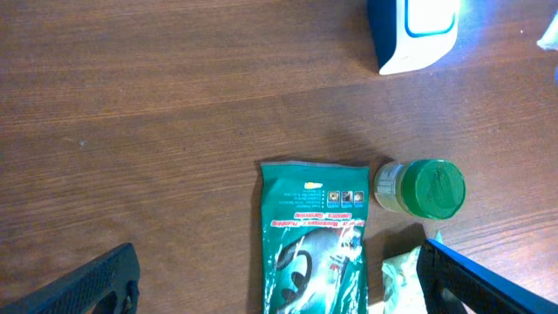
Prompt: If the robot shifts sideways to the camera's right, does it go away from or toward the green-lidded jar?
Response: toward

Prompt: Suppose someone at the camera is told the green-lidded jar is leftward of the packet @ (315, 193). Were they told the truth?
Response: no

